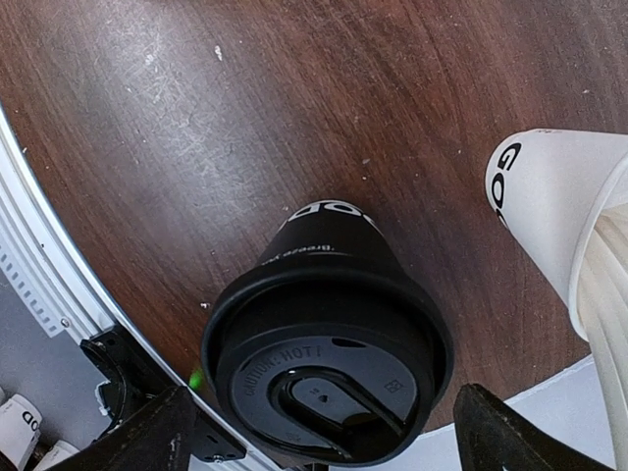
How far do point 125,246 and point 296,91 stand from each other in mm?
163

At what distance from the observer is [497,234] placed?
19.9cm

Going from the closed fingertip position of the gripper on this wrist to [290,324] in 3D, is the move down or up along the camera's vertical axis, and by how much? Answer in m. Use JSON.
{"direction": "up", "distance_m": 0.031}

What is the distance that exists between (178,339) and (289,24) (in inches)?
9.50

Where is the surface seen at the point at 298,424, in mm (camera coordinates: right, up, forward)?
(-7, -64, 98)

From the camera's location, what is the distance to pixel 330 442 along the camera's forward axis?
0.100m

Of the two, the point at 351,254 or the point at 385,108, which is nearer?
the point at 351,254

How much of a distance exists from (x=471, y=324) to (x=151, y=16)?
0.304 m

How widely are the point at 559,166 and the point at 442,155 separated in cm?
7.9

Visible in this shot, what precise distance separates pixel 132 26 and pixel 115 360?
0.924 feet

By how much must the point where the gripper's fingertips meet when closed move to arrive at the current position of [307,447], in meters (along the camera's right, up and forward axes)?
(-0.006, -0.025, 0.014)

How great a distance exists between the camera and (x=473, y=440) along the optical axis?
76 millimetres

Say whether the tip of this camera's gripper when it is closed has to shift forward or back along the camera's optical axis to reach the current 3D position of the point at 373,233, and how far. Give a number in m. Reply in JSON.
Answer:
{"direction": "forward", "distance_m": 0.060}

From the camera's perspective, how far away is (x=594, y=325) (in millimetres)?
86

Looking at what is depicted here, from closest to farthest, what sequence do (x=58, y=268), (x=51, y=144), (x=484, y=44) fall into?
(x=484, y=44) < (x=51, y=144) < (x=58, y=268)

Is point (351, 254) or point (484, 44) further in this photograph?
point (484, 44)

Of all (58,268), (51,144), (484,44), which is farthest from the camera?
(58,268)

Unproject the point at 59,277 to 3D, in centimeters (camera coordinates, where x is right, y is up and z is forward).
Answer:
(-23.1, -3.9, 23.2)

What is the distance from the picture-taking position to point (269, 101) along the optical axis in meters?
0.175

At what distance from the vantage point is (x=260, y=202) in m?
0.199

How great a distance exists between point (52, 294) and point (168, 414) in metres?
0.262

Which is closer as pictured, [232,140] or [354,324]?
[354,324]

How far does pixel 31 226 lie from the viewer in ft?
0.702

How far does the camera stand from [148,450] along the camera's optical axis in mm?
62

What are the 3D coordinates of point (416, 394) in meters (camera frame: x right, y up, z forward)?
(0.030, -0.049, 0.091)

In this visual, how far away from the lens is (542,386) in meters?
0.267

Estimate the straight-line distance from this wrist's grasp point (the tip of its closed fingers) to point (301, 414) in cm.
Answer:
1.2
